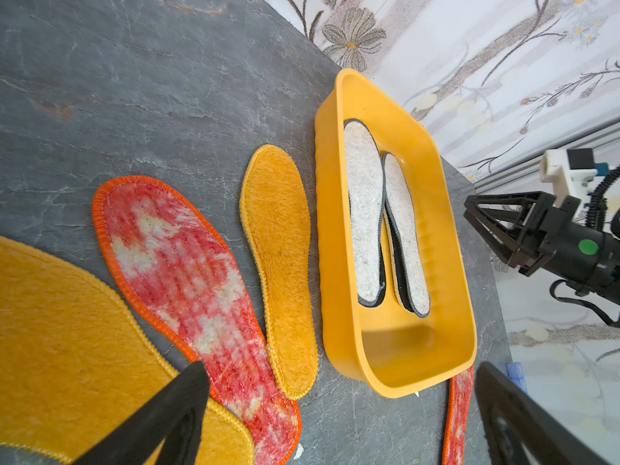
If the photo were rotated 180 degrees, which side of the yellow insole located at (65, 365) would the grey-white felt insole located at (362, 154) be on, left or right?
left

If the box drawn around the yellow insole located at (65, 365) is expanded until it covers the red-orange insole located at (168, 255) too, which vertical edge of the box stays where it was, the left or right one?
left

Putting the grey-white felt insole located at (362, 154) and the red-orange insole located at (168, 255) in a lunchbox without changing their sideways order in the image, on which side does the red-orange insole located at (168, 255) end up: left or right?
left

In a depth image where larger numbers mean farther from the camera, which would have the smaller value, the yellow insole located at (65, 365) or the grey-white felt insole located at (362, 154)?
the yellow insole

